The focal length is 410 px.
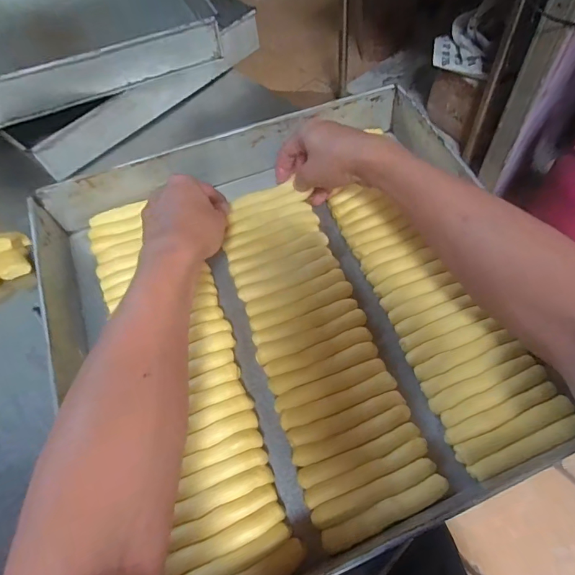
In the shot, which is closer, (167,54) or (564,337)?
(564,337)

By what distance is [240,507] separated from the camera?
0.31 m

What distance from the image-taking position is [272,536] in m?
0.30

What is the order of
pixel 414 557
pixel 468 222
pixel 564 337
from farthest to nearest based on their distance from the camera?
pixel 414 557
pixel 468 222
pixel 564 337

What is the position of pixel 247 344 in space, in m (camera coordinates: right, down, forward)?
(-0.037, 0.056, 0.394)

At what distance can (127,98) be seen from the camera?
62.0cm

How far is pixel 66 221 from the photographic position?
0.48 metres

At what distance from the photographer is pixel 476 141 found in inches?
56.23

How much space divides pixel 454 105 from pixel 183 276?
1.56 meters

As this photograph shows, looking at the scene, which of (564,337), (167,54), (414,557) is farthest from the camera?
(167,54)

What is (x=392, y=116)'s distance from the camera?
1.655 feet

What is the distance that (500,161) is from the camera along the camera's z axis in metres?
1.36

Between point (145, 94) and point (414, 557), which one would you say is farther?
point (145, 94)

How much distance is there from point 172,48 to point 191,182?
0.29 meters

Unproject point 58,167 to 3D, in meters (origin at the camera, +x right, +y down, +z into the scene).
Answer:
(-0.303, -0.157, 0.602)

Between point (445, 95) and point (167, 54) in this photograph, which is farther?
point (445, 95)

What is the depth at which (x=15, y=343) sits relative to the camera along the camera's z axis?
50.4 cm

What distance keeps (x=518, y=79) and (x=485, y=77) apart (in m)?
0.21

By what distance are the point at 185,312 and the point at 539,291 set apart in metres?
0.25

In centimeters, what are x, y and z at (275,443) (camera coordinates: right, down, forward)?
(-0.9, 13.5, 34.5)

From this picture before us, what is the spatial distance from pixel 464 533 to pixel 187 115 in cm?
122.0

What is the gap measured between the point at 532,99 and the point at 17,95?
4.123ft

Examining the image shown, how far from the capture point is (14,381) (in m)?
0.47
